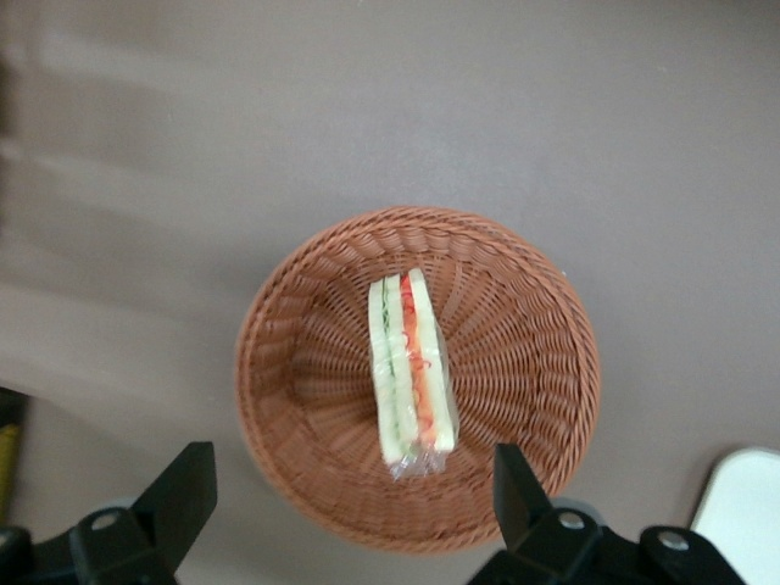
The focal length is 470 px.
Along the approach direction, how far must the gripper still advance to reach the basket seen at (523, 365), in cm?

About 24.4 centimetres, forward only.

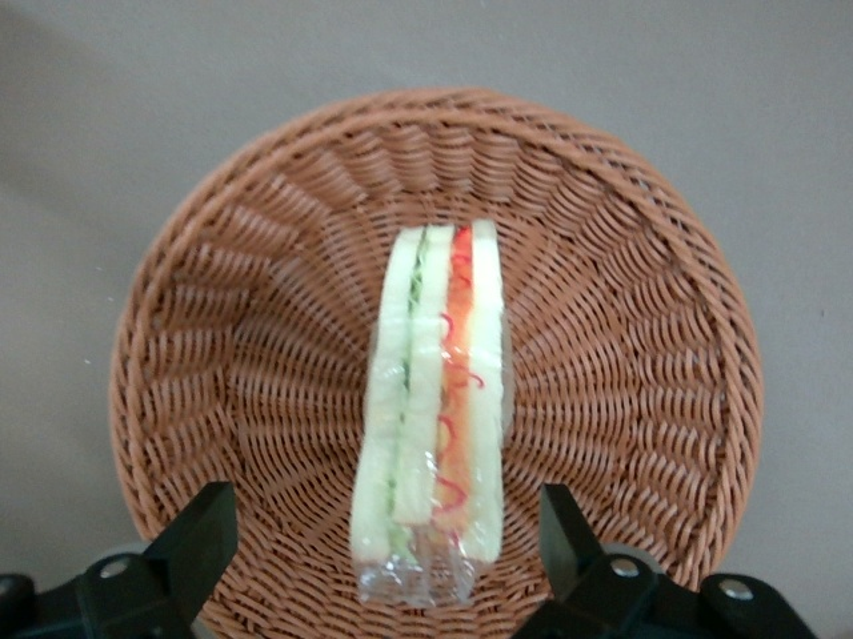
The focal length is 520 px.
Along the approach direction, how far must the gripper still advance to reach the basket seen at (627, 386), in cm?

About 10.9 centimetres, forward only.

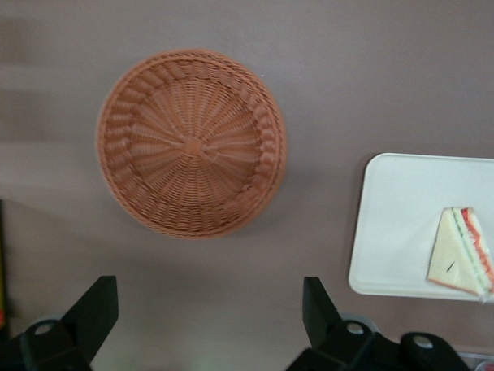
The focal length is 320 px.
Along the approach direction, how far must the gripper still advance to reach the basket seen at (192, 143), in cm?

About 36.9 centimetres, forward only.

